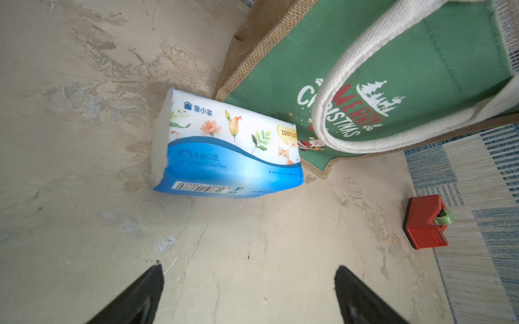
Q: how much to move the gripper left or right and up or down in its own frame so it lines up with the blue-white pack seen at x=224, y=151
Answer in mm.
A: 21 millimeters left; 28 millimeters up
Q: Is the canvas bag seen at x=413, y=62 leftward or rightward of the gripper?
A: right
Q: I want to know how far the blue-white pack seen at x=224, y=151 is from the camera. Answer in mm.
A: 142 millimeters
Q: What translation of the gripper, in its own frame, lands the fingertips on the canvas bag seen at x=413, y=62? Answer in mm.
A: 129 millimeters right; 86 millimeters up; 97 millimeters forward
